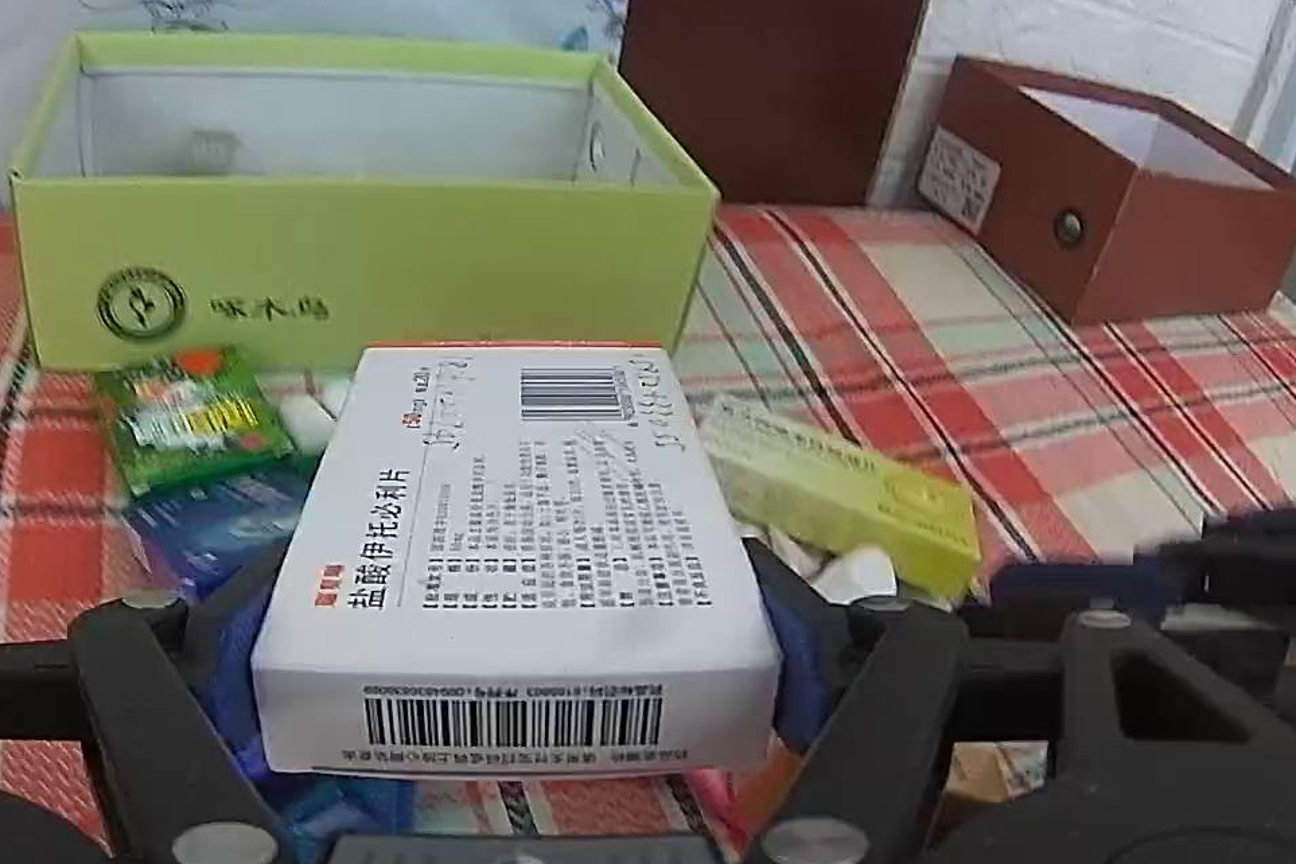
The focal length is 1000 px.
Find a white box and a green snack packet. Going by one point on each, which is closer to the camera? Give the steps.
White box: at (518, 583), depth ≈ 12.9 cm
Green snack packet: at (190, 420), depth ≈ 33.9 cm
Depths: 12.9 < 33.9
Closer to the camera: white box
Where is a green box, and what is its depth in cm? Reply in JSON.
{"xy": [295, 201], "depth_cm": 35.4}
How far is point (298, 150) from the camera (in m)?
0.50
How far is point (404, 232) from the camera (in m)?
0.37
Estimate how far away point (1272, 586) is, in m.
0.20
